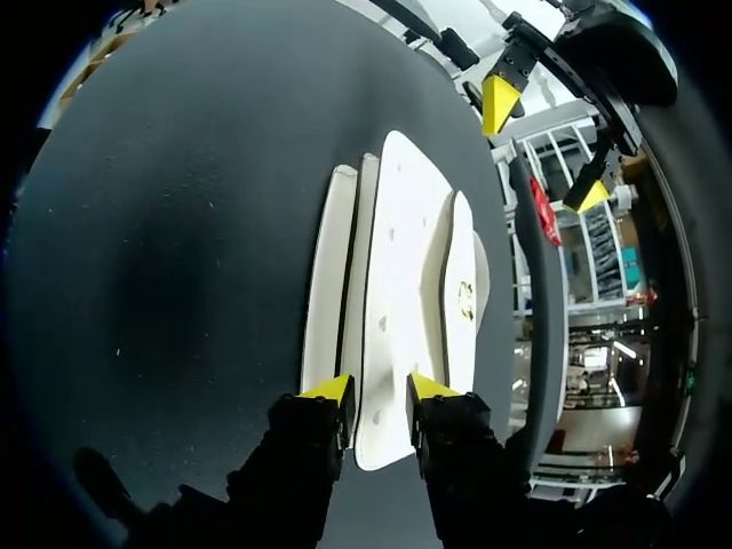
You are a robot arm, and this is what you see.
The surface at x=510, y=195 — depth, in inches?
91.4
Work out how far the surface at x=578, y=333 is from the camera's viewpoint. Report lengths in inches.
81.6
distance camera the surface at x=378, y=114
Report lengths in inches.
9.0
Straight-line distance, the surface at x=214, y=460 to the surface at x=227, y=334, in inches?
3.2
